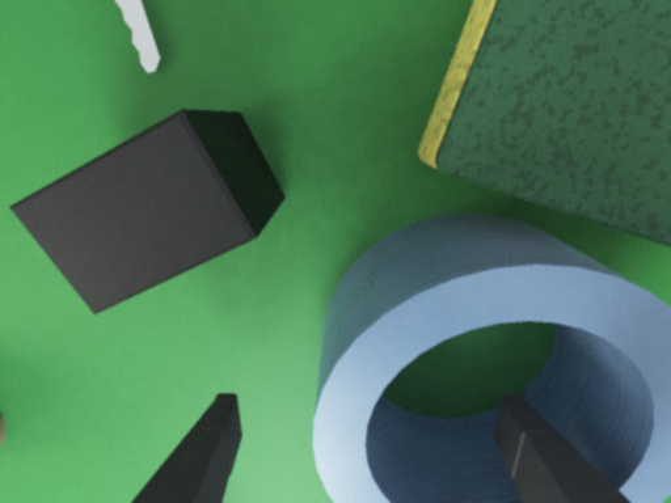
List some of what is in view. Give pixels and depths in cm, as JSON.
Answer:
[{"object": "sponge", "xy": [562, 109], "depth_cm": 8.8}, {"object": "block", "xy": [153, 206], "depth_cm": 8.0}]

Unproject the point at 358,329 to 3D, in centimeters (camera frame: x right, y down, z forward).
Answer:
(0.6, 1.9, 9.3)

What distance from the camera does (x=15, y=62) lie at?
0.114m

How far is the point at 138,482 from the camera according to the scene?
0.575 feet

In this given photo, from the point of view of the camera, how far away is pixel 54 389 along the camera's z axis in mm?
157

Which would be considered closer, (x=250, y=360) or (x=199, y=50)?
(x=199, y=50)

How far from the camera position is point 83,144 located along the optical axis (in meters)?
0.122

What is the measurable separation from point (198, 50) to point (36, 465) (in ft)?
0.649

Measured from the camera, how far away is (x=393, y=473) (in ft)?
0.397

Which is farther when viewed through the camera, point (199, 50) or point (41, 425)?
point (41, 425)

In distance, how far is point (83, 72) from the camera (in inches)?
4.53

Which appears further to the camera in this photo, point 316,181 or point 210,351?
point 210,351

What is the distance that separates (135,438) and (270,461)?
61mm

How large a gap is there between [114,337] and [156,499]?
78mm

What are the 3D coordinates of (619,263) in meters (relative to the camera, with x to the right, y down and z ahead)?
(0.102, 0.004, 0.133)

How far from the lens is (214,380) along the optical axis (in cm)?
15.4

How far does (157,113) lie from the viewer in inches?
4.67

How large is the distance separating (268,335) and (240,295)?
0.066ft
